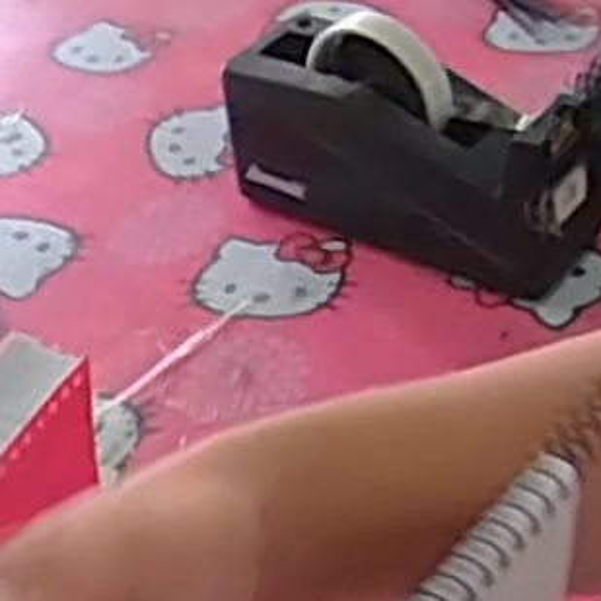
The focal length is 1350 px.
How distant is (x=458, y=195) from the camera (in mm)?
688

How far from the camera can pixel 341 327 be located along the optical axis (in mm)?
702

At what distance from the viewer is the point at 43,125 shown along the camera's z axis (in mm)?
890

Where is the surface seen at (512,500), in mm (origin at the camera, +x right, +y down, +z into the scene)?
(50, 47, 322)

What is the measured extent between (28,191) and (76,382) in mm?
447

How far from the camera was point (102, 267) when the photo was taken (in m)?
0.764

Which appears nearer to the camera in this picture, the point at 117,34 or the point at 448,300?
the point at 448,300

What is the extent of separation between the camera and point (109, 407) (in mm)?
671

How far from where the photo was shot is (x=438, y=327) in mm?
690

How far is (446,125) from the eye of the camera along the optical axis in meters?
0.694

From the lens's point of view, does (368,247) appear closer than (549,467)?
No

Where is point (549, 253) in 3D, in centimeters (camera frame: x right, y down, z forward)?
(12.8, -2.4, 68.7)

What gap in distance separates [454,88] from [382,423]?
1.244 ft

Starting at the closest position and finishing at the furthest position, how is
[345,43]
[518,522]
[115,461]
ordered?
[518,522] → [115,461] → [345,43]

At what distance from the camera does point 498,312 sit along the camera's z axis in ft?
2.278

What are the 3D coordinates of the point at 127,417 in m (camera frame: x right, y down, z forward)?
(-0.084, 0.056, 0.664)

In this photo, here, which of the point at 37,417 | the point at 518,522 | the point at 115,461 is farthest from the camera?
the point at 115,461

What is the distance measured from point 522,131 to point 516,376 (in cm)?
31.2

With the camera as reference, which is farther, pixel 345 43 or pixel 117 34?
pixel 117 34

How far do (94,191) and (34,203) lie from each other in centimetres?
3.6

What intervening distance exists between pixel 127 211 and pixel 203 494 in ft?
1.727

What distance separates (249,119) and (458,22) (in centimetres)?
25.2

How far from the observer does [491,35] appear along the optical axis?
0.929 meters
